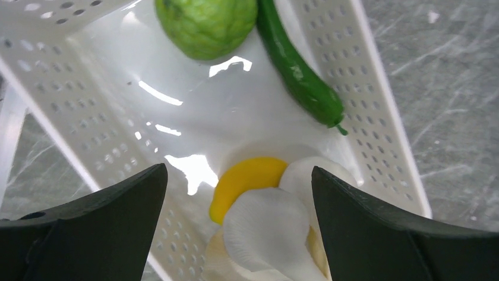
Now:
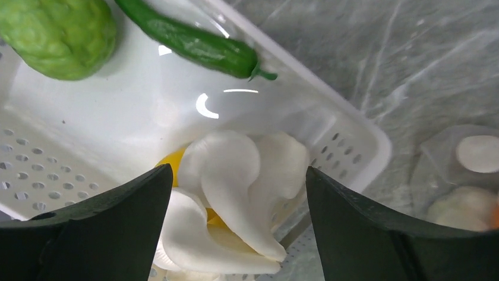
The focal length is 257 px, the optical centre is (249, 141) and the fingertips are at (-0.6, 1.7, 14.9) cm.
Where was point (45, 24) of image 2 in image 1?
[228, 8]
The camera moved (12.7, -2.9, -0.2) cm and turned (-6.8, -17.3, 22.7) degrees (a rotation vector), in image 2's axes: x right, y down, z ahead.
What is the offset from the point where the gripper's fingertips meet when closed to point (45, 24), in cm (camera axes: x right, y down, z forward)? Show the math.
Match in image 1: (228, 8)
Lens distortion: small
Without the rotation = (228, 8) rotated by (6.8, 17.3, -22.7) degrees = (246, -27)
Shift in x = 246 − 45 = 201 px
Pixels from centre = 246 − 249 = -3 px
Depth = (focal length × move right − pixels from centre × move ahead) / shift = (257 × 12.7 − (-3) × (-0.2)) / 201 = (3263.9 − 0.6) / 201 = 3263.3 / 201 = 16.2 cm
Right of the camera ≈ -13.0 cm
Down from the camera ≈ -7.5 cm
Offset = (right, down, depth) − fingertips = (-13.0, -7.5, 16.2) − (-0.6, 1.7, 14.9) = (-12.4, -9.2, 1.3) cm
Between the fingers? no
